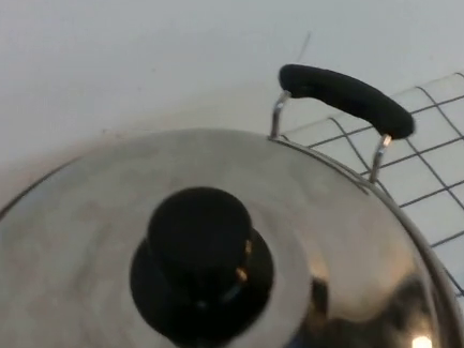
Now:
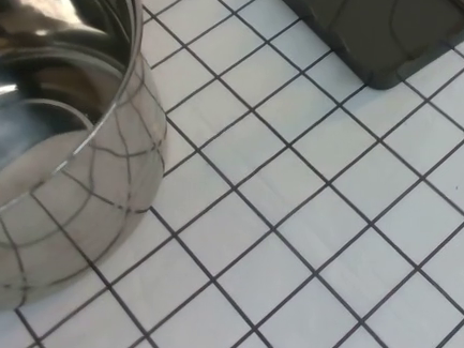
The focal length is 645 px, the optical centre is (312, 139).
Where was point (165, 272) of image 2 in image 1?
out of view
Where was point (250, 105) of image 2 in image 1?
out of view
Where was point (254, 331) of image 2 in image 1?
out of view
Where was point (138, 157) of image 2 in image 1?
out of view
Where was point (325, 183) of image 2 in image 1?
out of view
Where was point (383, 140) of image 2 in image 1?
out of view
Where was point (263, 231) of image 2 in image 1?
out of view
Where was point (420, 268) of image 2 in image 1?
out of view
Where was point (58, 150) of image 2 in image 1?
out of view
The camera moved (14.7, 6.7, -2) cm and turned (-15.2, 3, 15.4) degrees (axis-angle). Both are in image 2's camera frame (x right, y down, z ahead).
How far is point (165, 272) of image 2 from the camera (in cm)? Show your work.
In image 1: out of view, so can't triangulate
Depth ~ 40.7 cm
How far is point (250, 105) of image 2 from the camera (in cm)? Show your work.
In image 1: out of view, so can't triangulate
Depth ~ 47.1 cm
